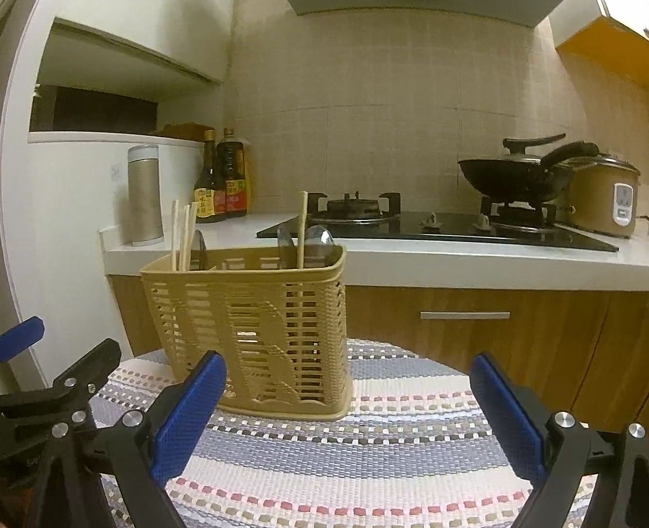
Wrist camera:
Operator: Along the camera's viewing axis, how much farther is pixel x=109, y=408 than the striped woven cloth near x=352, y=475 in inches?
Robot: 2.4 in.
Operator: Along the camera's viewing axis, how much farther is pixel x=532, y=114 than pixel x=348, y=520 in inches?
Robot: 24.1 in.
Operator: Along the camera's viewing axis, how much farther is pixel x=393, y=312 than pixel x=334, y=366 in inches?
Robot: 7.8 in.
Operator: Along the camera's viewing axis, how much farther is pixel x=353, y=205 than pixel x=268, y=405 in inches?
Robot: 16.3 in.
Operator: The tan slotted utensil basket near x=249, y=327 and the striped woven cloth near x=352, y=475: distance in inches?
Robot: 5.6 in.
